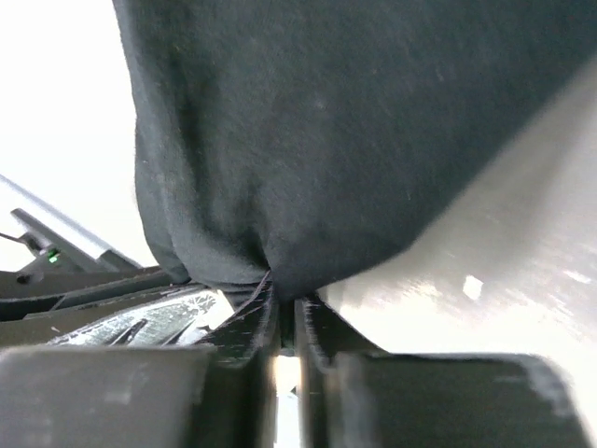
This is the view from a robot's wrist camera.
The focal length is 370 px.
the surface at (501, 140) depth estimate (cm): 7.4
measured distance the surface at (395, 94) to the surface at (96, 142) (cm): 16.5
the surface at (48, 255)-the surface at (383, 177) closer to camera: surface at (383, 177)
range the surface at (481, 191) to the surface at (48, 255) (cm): 38.0
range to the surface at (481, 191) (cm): 8.4
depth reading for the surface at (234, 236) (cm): 12.4
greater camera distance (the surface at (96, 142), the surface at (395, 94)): surface at (96, 142)
